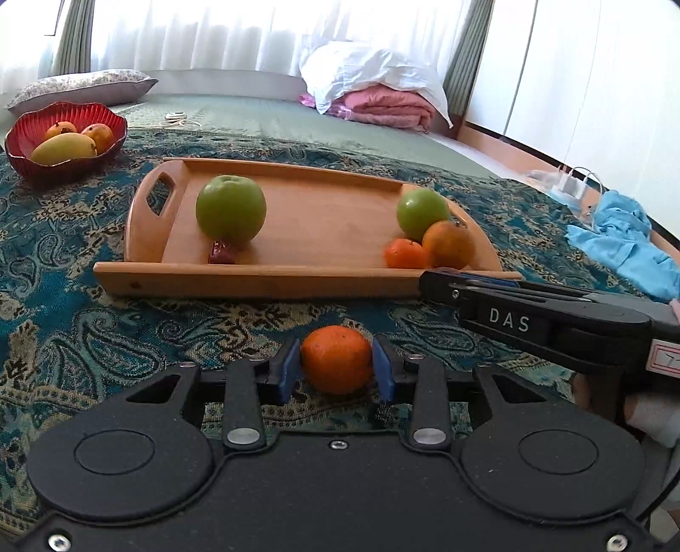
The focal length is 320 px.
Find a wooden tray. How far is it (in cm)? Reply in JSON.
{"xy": [255, 278], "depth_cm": 20.4}
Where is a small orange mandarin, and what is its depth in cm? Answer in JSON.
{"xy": [337, 359], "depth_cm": 13.3}
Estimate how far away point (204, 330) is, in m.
0.182
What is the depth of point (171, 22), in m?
1.076
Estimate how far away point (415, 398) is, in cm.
7.7
